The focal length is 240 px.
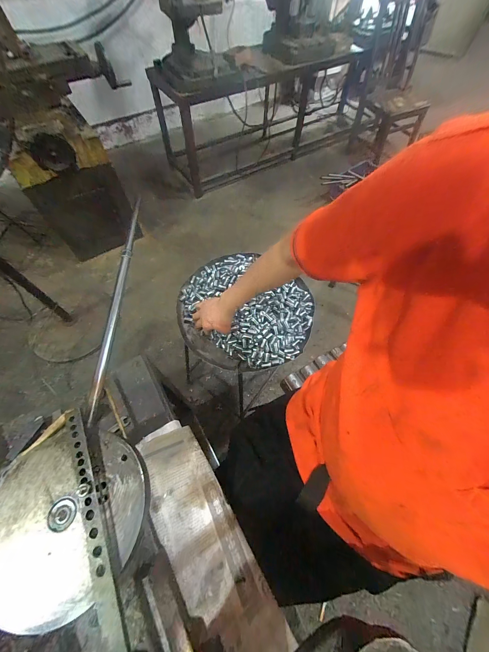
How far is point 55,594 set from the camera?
0.840 feet

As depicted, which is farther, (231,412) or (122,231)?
(122,231)

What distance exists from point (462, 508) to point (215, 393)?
1077mm

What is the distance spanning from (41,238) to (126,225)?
0.555 metres

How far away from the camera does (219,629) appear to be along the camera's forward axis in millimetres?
319

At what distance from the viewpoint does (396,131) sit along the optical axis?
1974 millimetres

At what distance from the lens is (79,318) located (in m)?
1.325

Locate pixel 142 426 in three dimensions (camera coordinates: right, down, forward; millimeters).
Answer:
(-198, 194, 468)

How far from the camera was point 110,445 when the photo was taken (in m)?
0.328

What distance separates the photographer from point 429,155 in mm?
170

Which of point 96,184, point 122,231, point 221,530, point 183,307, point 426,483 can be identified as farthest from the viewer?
point 122,231

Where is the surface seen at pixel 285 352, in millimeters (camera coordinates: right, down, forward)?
(108, 68, 631)

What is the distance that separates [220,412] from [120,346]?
57.1 cm

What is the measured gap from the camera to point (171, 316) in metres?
1.431

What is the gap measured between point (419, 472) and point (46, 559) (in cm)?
39.5

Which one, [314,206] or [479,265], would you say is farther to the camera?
[314,206]

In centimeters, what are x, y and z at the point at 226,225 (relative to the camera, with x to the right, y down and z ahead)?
(-14.5, -79.9, 192.4)

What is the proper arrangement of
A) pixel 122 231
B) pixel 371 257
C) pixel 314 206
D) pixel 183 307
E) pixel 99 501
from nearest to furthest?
pixel 371 257
pixel 99 501
pixel 183 307
pixel 122 231
pixel 314 206

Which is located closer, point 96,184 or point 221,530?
point 221,530

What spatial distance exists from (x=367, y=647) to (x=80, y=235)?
200.2 cm

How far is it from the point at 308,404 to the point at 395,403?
253mm

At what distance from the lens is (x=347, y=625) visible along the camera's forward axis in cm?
25.2

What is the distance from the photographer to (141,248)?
1.621 m
